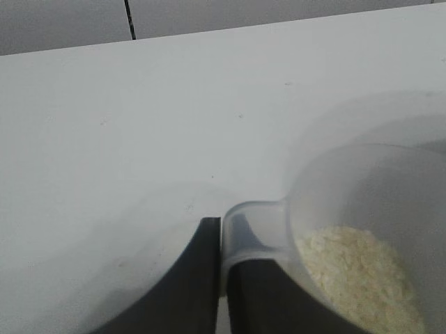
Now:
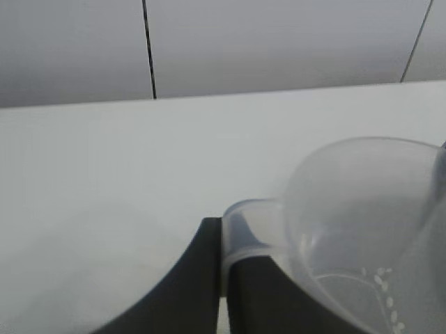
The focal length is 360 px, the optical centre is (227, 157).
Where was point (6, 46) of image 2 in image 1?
out of view
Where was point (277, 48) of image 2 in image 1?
out of view
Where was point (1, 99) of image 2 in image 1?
out of view
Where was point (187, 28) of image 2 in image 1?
out of view
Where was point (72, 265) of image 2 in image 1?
[24, 258]
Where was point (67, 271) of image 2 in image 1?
[17, 266]
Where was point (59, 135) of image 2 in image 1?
[12, 90]
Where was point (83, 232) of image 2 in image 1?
[41, 211]
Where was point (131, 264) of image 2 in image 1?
[107, 251]
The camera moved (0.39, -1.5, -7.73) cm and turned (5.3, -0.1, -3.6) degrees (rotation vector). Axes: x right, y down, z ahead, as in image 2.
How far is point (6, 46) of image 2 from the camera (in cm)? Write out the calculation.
Match in image 1: out of view, so can't triangulate
Estimated depth ≈ 41.6 cm
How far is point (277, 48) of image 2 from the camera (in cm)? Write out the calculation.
Match in image 1: out of view, so can't triangulate
Estimated depth ≈ 48.2 cm
